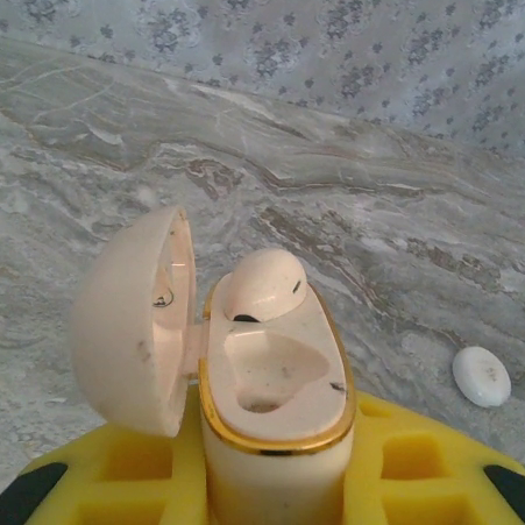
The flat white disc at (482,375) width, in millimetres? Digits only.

51

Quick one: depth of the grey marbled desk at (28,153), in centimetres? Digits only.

33.7

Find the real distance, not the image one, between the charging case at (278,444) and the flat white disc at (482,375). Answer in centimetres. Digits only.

36.2

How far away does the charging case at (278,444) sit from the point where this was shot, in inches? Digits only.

2.2

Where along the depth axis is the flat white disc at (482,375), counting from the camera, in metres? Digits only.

0.361

